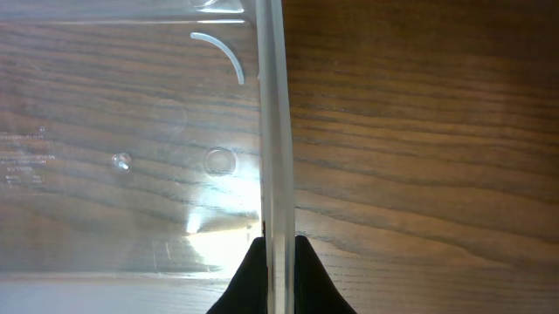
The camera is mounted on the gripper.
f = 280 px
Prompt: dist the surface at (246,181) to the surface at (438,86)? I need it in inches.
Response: 4.9 inches.

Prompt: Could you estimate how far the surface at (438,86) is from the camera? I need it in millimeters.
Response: 159 millimeters.

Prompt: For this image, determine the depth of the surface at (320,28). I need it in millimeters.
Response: 154 millimeters.

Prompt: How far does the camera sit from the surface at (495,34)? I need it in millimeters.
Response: 152 millimeters.

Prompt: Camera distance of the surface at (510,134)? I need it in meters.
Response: 0.164 meters.

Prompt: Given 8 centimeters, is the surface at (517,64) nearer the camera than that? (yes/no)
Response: No.

